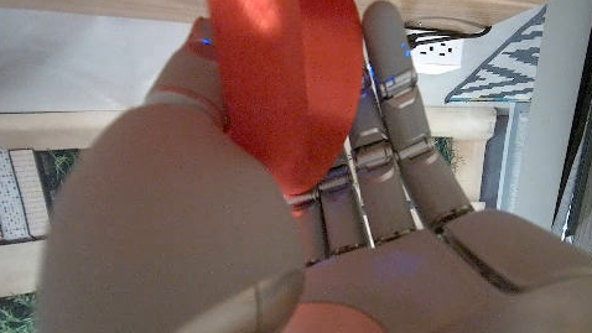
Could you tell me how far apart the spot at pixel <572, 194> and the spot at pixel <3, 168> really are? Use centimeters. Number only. 183.0
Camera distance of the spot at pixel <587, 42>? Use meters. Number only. 1.131
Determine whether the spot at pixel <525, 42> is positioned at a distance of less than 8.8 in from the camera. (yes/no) no
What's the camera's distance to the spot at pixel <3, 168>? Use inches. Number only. 16.3
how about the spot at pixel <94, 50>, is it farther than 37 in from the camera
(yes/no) no
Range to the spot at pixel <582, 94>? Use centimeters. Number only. 114.7
